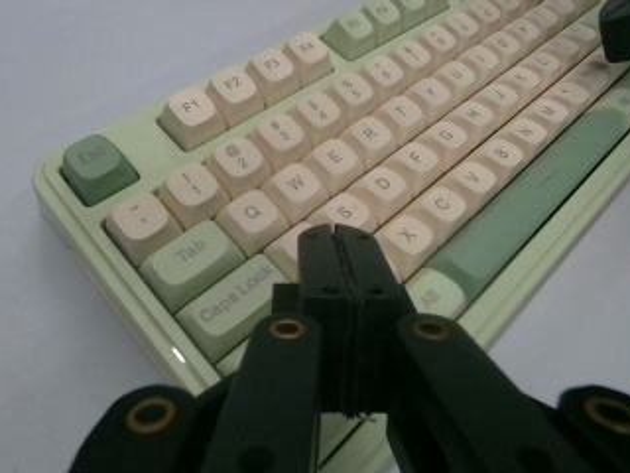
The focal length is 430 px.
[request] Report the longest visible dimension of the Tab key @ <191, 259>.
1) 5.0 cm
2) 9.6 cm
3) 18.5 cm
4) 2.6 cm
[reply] 4)
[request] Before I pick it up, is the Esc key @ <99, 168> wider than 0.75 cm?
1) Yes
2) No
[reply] 1)
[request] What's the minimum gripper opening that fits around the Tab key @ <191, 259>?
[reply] 1.7 cm
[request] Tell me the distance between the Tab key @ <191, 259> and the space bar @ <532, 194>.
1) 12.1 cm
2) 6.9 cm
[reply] 1)
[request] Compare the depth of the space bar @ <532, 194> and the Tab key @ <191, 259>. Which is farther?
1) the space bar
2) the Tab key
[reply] 1)
